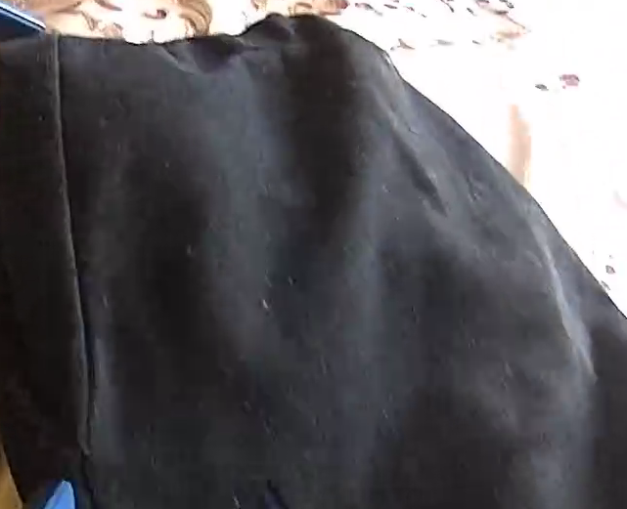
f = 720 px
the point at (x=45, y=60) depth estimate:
18.8 centimetres.
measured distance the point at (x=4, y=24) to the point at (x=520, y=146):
24.3 centimetres.
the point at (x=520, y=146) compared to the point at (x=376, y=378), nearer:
The point at (x=376, y=378).
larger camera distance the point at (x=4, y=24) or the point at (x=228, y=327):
The point at (x=4, y=24).
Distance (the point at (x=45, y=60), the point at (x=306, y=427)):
12.1 centimetres.
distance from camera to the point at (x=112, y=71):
18.6 centimetres.
